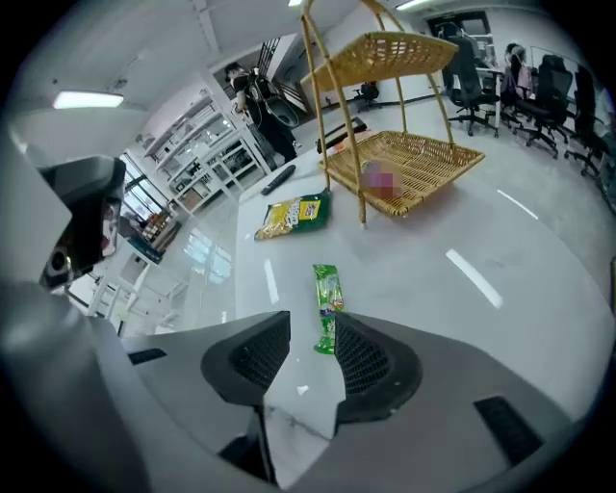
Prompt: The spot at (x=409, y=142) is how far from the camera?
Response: ~25.1 cm

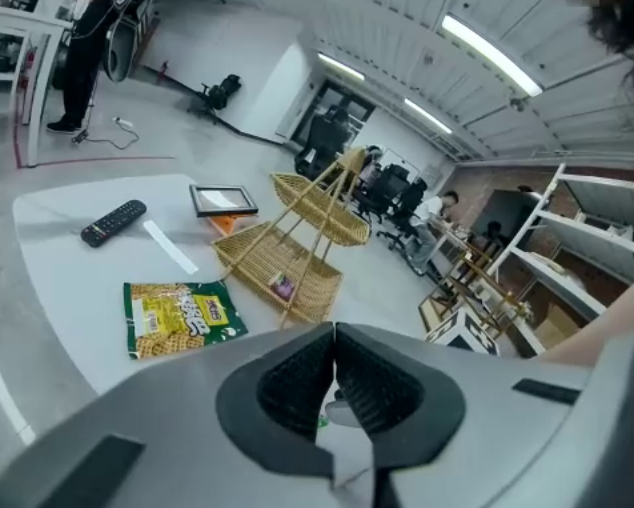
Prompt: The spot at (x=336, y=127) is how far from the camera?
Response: ~182.9 cm

